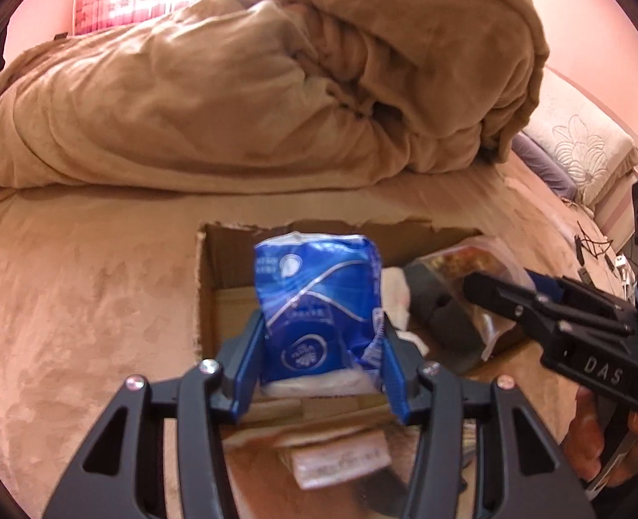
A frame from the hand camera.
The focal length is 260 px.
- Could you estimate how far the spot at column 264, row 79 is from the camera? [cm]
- 20.5 centimetres.
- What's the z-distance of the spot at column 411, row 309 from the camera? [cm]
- 20.9 centimetres.
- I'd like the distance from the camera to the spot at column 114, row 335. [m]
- 0.148 metres.
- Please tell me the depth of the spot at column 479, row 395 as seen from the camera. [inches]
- 2.5 inches.
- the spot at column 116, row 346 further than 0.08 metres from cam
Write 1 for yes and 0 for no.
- 1
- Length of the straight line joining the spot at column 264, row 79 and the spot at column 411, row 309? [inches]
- 10.0 inches.
